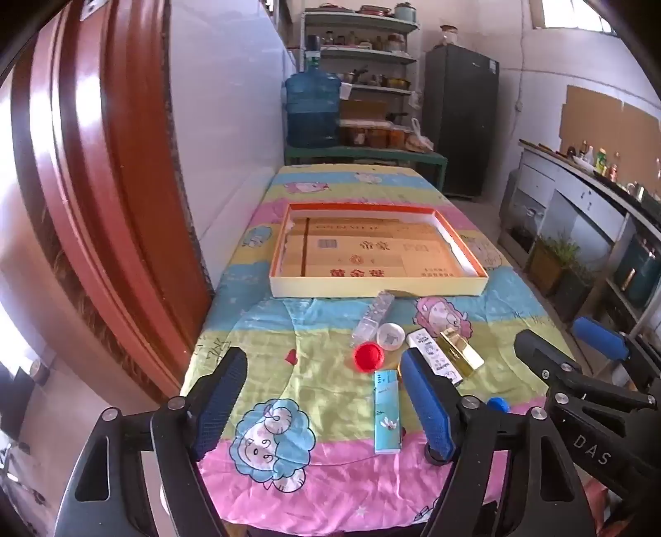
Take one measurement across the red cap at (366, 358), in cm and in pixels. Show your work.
Real size ≈ 3.1 cm
Edge pixels: (355, 364), (383, 350)
Apparent size = √((383 - 355)² + (364 - 350)²) = 31 px
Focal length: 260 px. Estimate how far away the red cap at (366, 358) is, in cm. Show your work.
Distance from the camera = focal length × real size / apparent size = 260 × 3.1 / 31 = 26.0 cm
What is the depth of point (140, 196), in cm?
16.9
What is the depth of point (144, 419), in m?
0.062
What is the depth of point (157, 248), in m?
0.205
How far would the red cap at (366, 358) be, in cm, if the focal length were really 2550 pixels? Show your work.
Distance from the camera = focal length × real size / apparent size = 2550 × 3.1 / 31 = 255.0 cm
